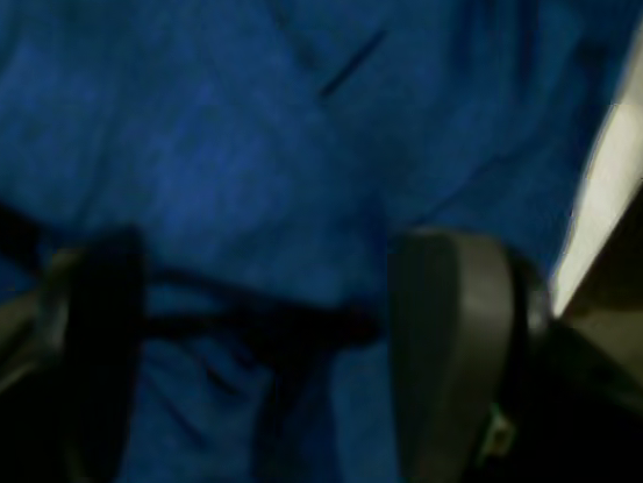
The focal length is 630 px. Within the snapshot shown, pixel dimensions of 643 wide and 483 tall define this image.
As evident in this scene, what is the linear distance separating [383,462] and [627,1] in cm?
20.0

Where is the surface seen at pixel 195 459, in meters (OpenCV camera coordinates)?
(-0.032, 0.055, 0.154)

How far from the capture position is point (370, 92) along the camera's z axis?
19.8 centimetres

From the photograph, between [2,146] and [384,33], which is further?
[384,33]

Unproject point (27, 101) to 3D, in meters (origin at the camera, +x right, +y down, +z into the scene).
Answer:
(-0.070, -0.033, 0.150)

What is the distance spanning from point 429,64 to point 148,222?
106mm

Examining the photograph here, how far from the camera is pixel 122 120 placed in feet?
0.515

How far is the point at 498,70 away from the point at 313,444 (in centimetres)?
13.7

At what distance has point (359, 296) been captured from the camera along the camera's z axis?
17.6cm

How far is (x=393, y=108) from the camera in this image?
0.658 ft

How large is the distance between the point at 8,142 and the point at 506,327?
121 mm

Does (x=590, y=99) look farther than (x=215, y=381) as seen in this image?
Yes

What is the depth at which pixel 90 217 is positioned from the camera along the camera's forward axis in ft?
0.492

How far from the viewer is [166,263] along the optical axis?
0.509ft

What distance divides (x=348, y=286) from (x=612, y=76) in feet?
0.472

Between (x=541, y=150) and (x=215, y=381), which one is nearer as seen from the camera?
(x=215, y=381)

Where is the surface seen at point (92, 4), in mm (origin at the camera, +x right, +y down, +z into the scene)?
(-57, -58, 160)

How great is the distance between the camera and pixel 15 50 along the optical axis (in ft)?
0.499

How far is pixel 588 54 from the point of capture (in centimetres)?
24.5

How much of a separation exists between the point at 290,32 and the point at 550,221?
0.350 feet

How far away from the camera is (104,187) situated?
0.499 feet
